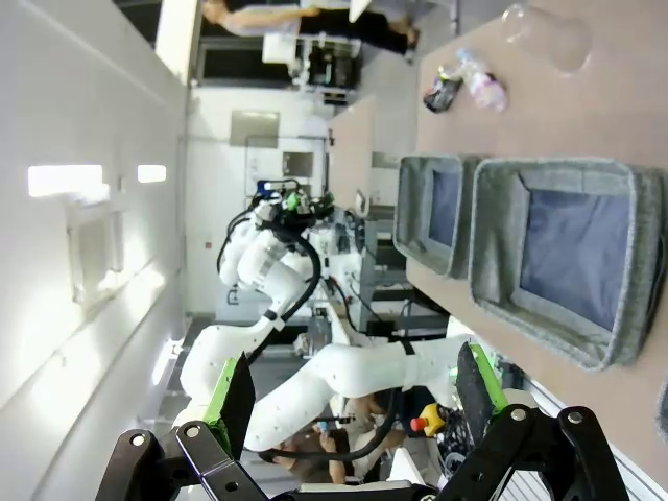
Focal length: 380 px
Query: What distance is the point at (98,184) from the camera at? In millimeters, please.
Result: 2516 millimeters
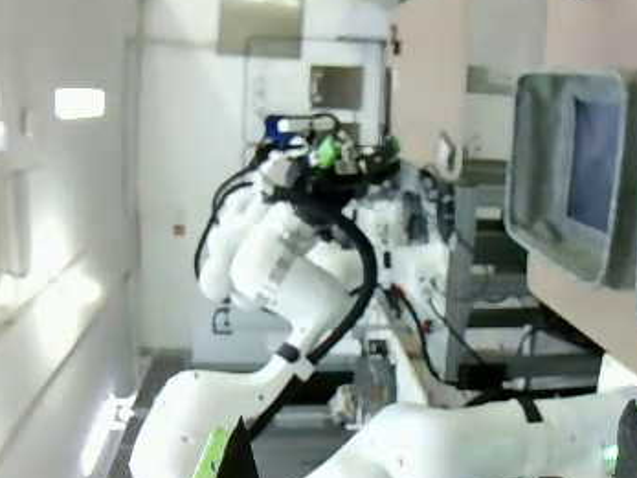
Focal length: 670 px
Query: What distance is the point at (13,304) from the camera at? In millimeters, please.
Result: 3080 millimeters
